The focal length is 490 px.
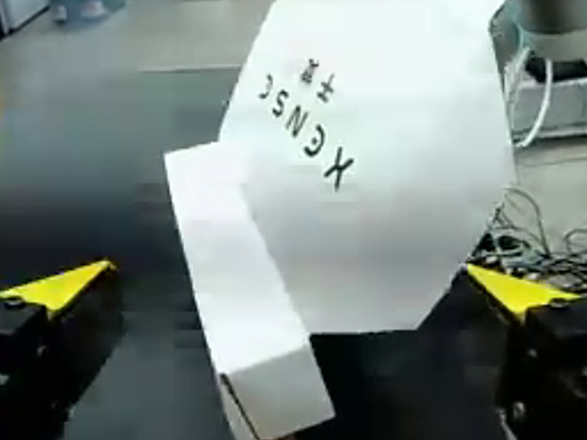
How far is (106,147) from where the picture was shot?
0.617 meters

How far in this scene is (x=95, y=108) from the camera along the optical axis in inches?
27.74

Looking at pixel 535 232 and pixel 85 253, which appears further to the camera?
pixel 535 232

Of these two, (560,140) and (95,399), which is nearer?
(95,399)

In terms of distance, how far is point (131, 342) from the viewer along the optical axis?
38.7cm

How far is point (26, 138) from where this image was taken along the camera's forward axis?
0.641 m

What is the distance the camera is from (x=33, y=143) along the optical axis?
0.632 metres

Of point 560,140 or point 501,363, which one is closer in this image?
point 501,363

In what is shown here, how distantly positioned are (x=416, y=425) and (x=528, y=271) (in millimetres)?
1180

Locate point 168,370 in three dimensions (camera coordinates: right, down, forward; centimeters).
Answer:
(-9.7, 12.4, 36.8)

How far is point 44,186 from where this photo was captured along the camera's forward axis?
1.818 feet

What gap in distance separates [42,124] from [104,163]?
181 mm

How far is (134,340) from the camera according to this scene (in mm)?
389

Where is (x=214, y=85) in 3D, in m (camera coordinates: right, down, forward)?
(-0.126, -0.210, 0.739)

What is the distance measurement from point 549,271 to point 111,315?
1474 mm

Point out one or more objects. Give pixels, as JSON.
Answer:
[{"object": "white box", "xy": [354, 136]}]

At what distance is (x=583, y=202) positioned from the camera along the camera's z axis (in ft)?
5.163
